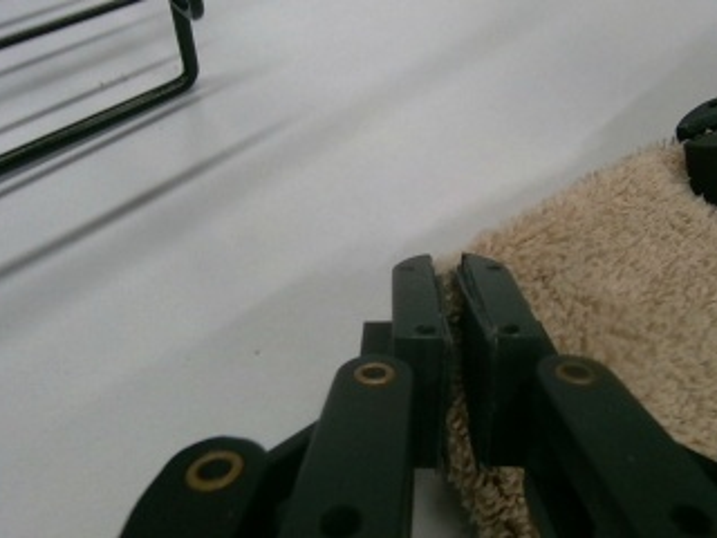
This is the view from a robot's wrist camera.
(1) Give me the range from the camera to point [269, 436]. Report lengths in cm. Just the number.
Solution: 10.8
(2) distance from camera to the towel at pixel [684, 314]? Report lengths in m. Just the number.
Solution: 0.108
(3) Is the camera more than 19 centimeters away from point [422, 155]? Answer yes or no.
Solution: No.
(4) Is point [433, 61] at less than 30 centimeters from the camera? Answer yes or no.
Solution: Yes.
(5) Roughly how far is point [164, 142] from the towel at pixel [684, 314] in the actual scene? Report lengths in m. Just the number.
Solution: 0.141
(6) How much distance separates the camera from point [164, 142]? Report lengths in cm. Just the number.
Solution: 13.9
